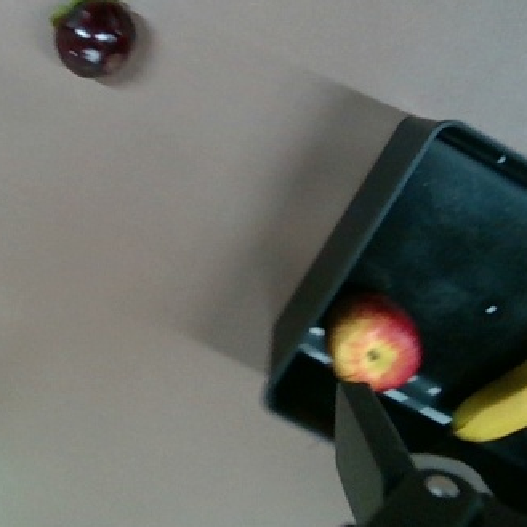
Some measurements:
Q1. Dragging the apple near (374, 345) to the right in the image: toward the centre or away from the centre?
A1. away from the centre

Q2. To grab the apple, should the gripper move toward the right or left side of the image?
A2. right

